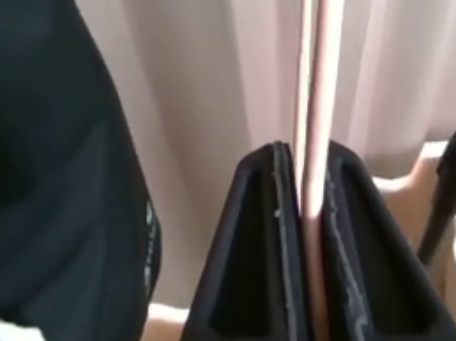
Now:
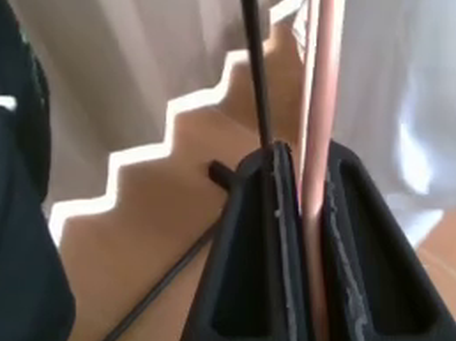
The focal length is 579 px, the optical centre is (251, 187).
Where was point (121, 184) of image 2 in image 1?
hidden
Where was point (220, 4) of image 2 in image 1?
[374, 142]
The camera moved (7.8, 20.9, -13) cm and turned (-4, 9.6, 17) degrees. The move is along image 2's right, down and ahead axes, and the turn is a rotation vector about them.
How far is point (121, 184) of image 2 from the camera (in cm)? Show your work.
In image 1: hidden, so can't triangulate
Depth by eye ≈ 139.2 cm
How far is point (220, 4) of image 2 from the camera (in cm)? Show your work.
In image 1: (374, 142)
Lens distortion: small
Without the rotation = (374, 142) rotated by (4, -9.6, -17) degrees = (253, 83)
Shift in y = 83 − 4 = 79 px
Pixels from centre = 83 − 187 = -104 px
Depth = (focal length × move down − pixels from centre × move ahead) ÷ shift = (579 × 20.9 − (-104) × (-13)) ÷ 79 = (12101.1 − 1352) ÷ 79 = 10749.1 ÷ 79 = 136.1 cm
